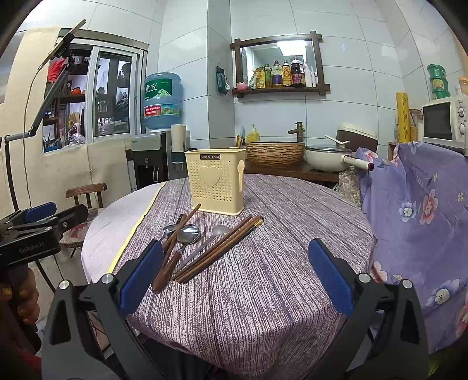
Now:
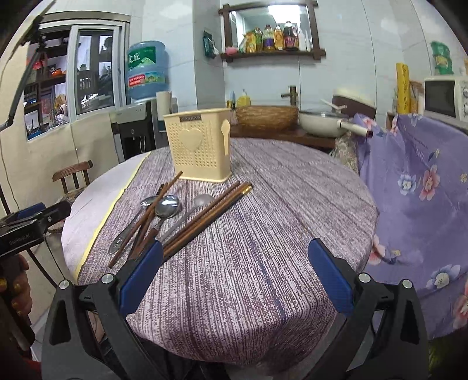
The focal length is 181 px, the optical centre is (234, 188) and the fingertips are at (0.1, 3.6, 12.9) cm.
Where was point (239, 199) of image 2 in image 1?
[252, 231]
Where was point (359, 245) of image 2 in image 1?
[355, 267]
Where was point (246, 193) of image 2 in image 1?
[258, 225]
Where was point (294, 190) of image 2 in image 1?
[300, 222]
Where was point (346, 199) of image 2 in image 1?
[346, 229]
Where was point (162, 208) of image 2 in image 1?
[184, 235]
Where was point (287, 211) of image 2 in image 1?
[294, 240]
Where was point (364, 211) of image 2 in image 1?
[361, 239]
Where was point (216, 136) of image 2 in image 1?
[233, 174]
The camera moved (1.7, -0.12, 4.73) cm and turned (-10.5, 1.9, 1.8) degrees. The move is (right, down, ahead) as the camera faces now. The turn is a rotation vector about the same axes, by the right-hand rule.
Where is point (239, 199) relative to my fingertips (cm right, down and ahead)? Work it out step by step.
Match in image 1: (252, 231)
Lens distortion: small
Corrected for the turn = (252, 231) rotated by (10.5, -1.9, -1.8) degrees = (246, 197)
Disparity in x = 246 - 239 = 7 px, too small to triangulate
Estimated depth ~ 31.8 cm
Right of the camera = (x - centre x) * depth / focal length = (239 - 234) * 31.8 / 181 = 0.9 cm
Down from the camera = (y - centre y) * depth / focal length = (199 - 188) * 31.8 / 181 = 1.9 cm
From the fingertips = (right, down, depth) - fingertips = (0.9, 1.9, 31.8) - (0.1, 3.6, 12.9) = (0.8, -1.7, 18.9) cm
Between the fingers? no
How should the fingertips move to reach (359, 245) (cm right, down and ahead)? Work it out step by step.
Match in image 1: (355, 267)
Lens distortion: too large to triangulate
Estimated depth ~ 18.9 cm
Right of the camera ~ 16.6 cm
Down from the camera ~ 7.6 cm
From the fingertips = (right, down, depth) - fingertips = (16.6, 7.6, 18.9) - (0.1, 3.6, 12.9) = (16.5, 4.0, 6.0) cm
Between the fingers? no
